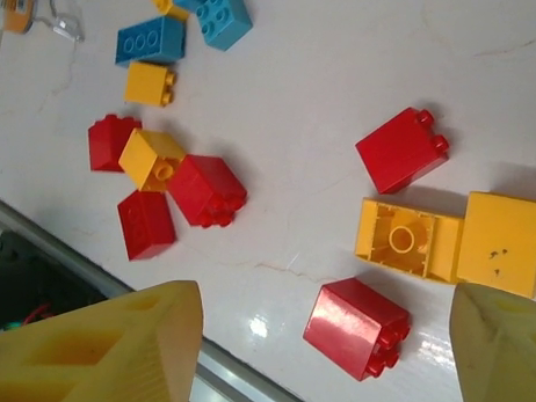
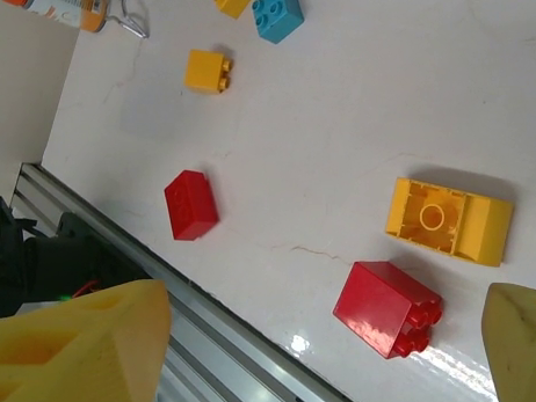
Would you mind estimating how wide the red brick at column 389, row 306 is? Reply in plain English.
The red brick at column 389, row 306 measures 5.0 centimeters across.

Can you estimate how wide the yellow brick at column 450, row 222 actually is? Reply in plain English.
In reality, the yellow brick at column 450, row 222 is 3.1 centimeters wide.

